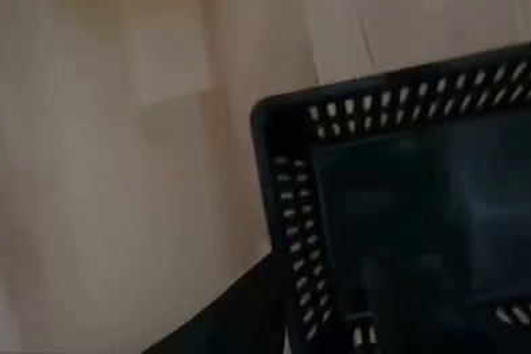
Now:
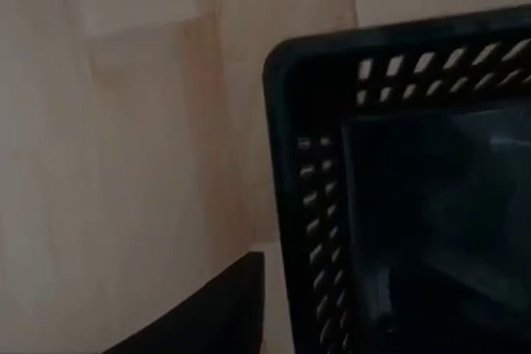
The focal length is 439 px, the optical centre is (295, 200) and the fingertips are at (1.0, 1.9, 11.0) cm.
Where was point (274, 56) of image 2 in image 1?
[256, 109]
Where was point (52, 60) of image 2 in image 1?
[115, 123]
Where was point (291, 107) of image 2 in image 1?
[268, 139]
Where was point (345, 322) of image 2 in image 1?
[322, 287]
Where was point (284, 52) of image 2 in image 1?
[261, 105]
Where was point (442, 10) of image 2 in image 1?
[375, 70]
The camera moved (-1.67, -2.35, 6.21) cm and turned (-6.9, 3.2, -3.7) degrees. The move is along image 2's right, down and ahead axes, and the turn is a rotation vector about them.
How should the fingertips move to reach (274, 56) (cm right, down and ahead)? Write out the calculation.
In image 1: (256, 109)
Lens distortion: small
Without the rotation = (256, 109) rotated by (6.9, -3.2, 3.7) degrees = (237, 48)
Disparity in x = 237 - 274 = -37 px
Pixels from centre = 237 - 295 = -58 px
Depth = (focal length * move right - pixels from centre * move ahead) / disparity = (439 * (-1.67) - (-58) * 6.21) / (-37) = (-733.13 - (-360.18)) / (-37) = -372.95 / (-37) = 10.1 cm
Right of the camera = (x - centre x) * depth / focal length = (274 - 295) * 10.1 / 439 = -0.5 cm
Down from the camera = (y - centre y) * depth / focal length = (56 - 200) * 10.1 / 439 = -3.3 cm
Offset = (right, down, depth) - fingertips = (-0.5, -3.3, 10.1) - (1.0, 1.9, 11.0) = (-1.5, -5.2, -0.9) cm
Between the fingers? no
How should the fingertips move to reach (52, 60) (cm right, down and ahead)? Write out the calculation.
In image 1: (115, 123)
Lens distortion: small
Without the rotation = (115, 123) rotated by (6.9, -3.2, 3.7) degrees = (87, 51)
Disparity in x = 87 - 52 = 35 px
Pixels from centre = 87 - 295 = -208 px
Depth = (focal length * move right - pixels from centre * move ahead) / disparity = (439 * (-1.67) - (-208) * 6.21) / 35 = (-733.13 - (-1291.68)) / 35 = 558.55 / 35 = 16.0 cm
Right of the camera: about -9.0 cm
Down from the camera: about -5.2 cm
Offset = (right, down, depth) - fingertips = (-9.0, -5.2, 16.0) - (1.0, 1.9, 11.0) = (-10.0, -7.1, 5.0) cm
Between the fingers? no
